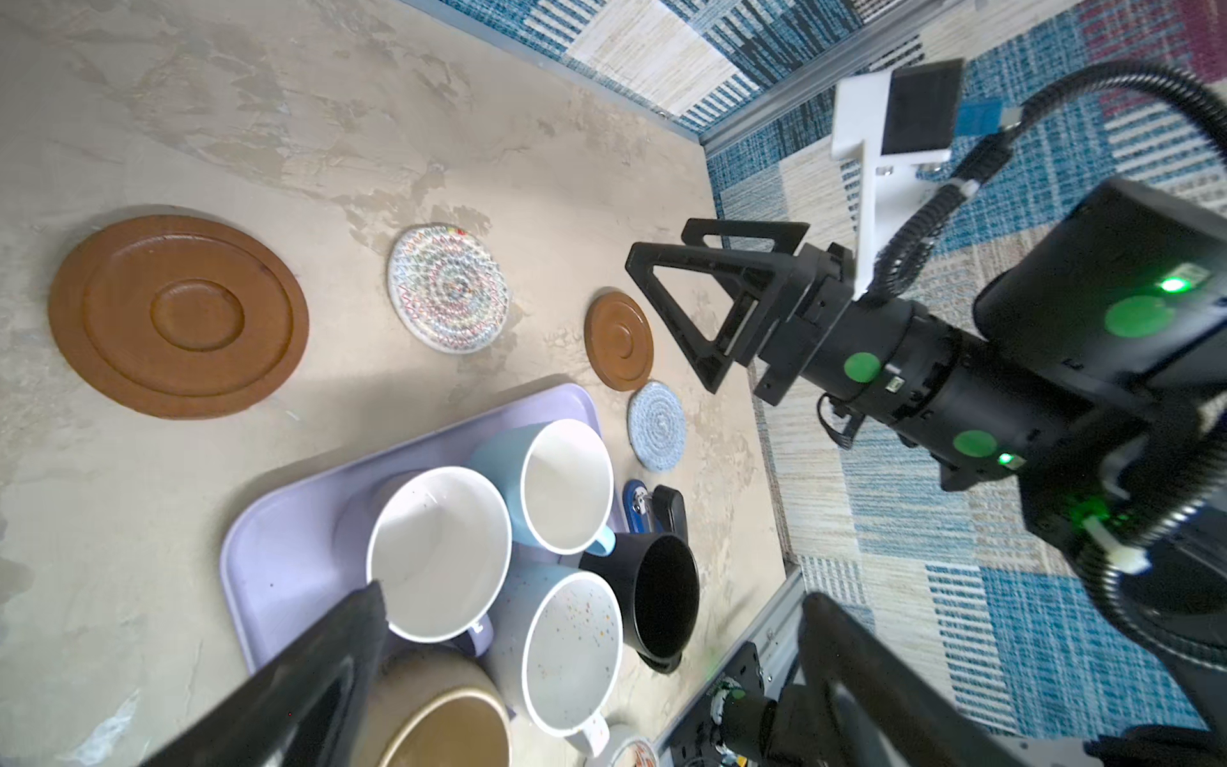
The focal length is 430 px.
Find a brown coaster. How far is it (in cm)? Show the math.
Location: (176, 310)
Edges: (178, 216), (178, 418)
Size in the image = 418 − 216 = 202 px
Physical size ≈ 10.8 cm
Depth = focal length × physical size / size in the image = 430 × 10.8 / 202 = 23.0 cm
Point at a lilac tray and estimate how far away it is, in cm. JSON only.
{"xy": [283, 581], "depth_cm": 26.0}
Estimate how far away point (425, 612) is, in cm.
26.3
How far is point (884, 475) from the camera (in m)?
0.653
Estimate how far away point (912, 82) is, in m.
0.174
